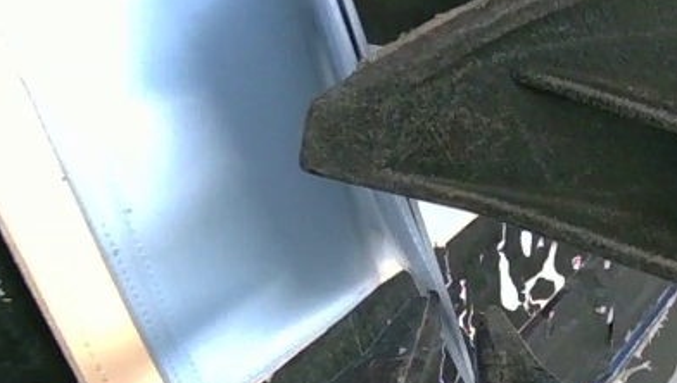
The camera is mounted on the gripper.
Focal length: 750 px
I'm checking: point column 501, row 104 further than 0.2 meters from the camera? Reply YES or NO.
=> NO.
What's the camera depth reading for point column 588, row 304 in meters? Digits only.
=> 0.307
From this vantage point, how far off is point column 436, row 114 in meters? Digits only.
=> 0.111
